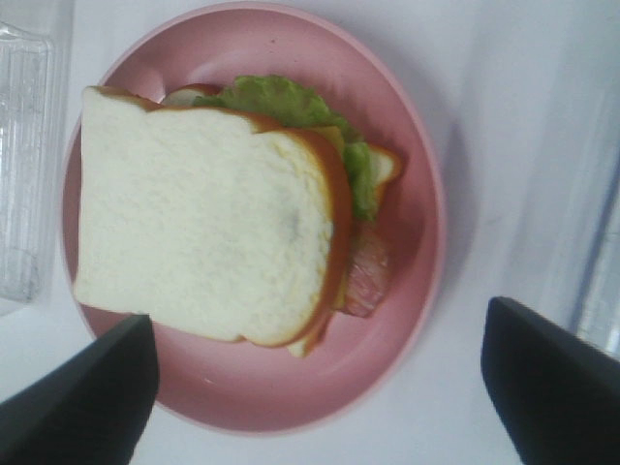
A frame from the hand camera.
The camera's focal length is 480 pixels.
depth from camera for the point at <542, 282>
(Unit: centimetres) Number only.
Answer:
21.8
Distance of the pale top bread slice @ <200, 223> from the lens? (Unit: centimetres) Number only.
Answer:
20.8
distance from camera to the brown bacon strip? (Unit: centimetres) Number only.
Answer:
20.7
